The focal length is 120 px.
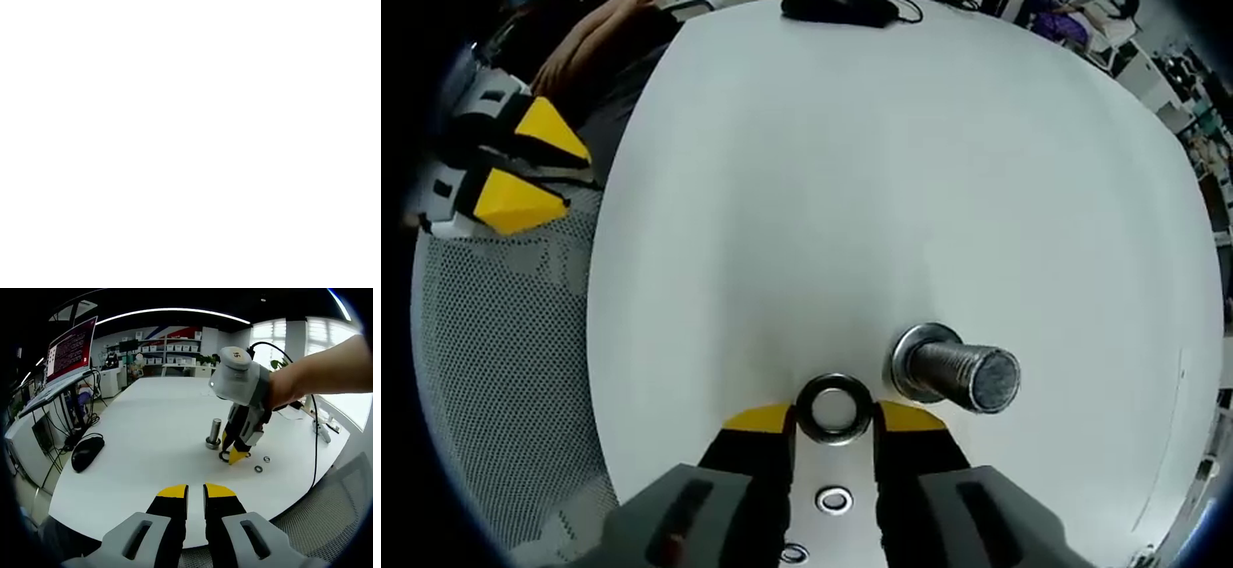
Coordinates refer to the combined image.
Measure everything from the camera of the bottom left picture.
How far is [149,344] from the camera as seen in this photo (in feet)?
13.338

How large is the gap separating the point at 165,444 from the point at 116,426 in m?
0.184

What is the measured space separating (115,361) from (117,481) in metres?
4.781

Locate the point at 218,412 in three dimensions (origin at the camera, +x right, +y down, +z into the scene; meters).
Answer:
(0.095, -0.065, 0.447)

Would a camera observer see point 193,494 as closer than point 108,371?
Yes

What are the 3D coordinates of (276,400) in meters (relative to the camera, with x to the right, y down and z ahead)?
(0.123, -0.043, 0.148)

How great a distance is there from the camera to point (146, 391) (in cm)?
62.3

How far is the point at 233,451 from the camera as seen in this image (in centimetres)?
21.6

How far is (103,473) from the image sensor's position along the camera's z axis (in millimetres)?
186

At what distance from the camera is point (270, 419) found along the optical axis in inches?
17.59

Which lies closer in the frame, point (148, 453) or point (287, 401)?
point (287, 401)

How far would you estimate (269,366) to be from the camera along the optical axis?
8.379 feet

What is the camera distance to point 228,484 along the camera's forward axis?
200 millimetres

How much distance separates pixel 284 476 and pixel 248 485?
0.102 meters

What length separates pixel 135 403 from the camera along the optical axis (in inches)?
18.89

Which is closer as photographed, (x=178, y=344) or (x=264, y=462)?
(x=264, y=462)

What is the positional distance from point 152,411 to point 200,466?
0.286 meters
